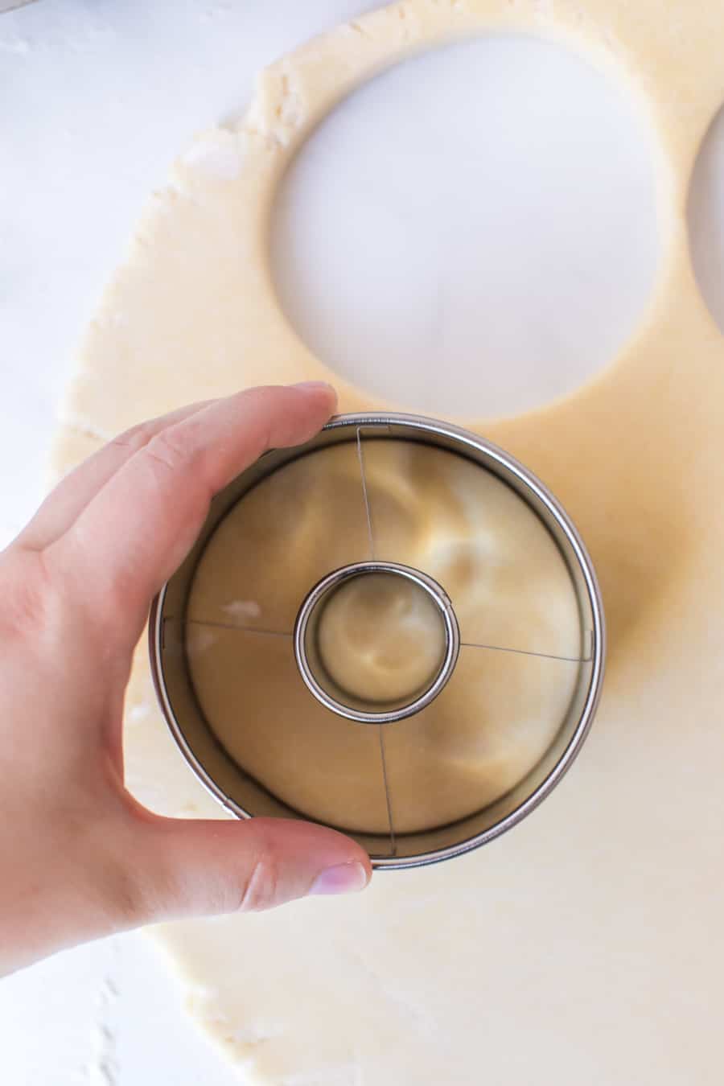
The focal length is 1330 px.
I need the actual distance from the metal donut cutter seen at (x=357, y=700) to the round hole in dough seen at (x=471, y=227), not the on-screen one. Measure in cm. No need to be exact.
12

Estimate the camera's range to the metal donut cutter seen at (x=357, y=700). Measure in cm. No need to be exact.
26

How wide is the round hole in dough seen at (x=471, y=227), for grasping purposes, in cm? No need to be exact.
9

